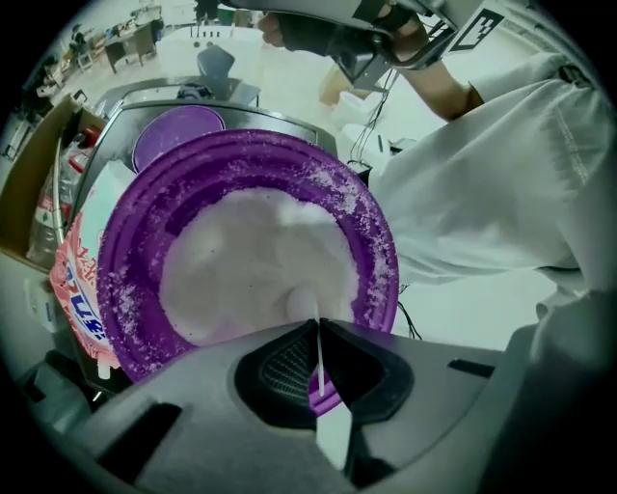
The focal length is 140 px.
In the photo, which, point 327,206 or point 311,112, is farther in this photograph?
point 311,112

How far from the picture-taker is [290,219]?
0.121m

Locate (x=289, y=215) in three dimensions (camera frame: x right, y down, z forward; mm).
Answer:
(-20, -26, 120)

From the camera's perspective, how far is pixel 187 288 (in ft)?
0.308

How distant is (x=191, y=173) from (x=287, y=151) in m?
0.055

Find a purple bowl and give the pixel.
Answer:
(136, 279)

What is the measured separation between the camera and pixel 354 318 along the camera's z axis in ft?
0.375

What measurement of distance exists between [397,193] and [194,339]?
476 millimetres

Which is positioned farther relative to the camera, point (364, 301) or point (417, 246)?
point (417, 246)

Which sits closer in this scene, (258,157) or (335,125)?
(258,157)

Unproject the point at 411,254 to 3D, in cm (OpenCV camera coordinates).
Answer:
(27.9, 2.1, 37.2)

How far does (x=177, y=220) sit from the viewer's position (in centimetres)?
7.7

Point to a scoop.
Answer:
(321, 375)

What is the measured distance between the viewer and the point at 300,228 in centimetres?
12.5

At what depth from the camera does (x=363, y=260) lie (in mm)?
114

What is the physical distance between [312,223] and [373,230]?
50 mm

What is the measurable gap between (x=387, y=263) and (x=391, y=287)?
0.017 meters

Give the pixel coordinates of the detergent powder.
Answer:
(251, 270)

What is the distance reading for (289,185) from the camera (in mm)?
102

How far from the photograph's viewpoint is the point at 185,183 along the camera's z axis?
0.204ft
